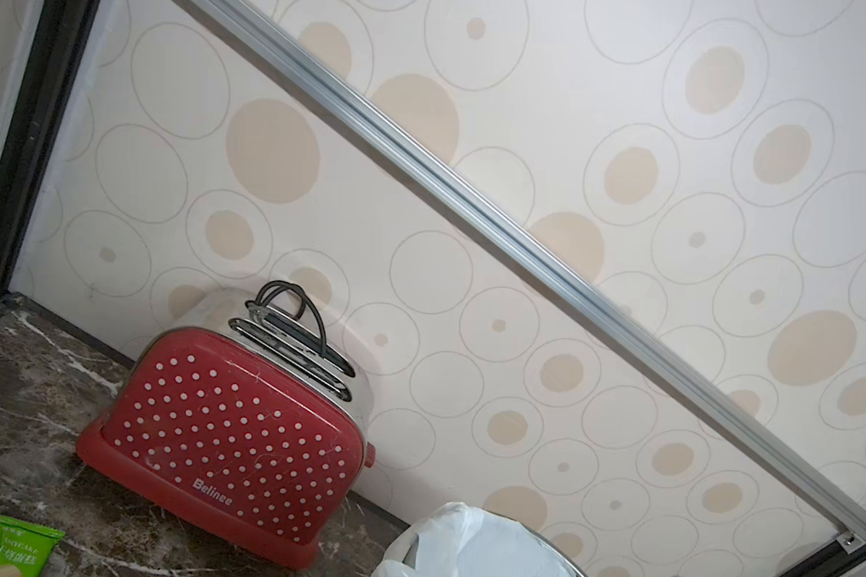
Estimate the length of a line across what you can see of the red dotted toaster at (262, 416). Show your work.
Actual size ~ 24.0 cm
Opposite edges: (147, 347), (357, 474)
Size in pixels = sqrt((357 - 147)**2 + (474 - 347)**2) = 245 px
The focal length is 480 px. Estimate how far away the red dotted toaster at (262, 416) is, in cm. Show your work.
Distance = focal length * actual size / size in pixels = 480 * 24.0 / 245 = 47.0 cm
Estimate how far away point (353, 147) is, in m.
0.545
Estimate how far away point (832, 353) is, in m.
0.634
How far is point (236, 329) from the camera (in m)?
0.507
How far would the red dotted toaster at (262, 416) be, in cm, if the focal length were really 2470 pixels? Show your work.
Distance = focal length * actual size / size in pixels = 2470 * 24.0 / 245 = 242.0 cm
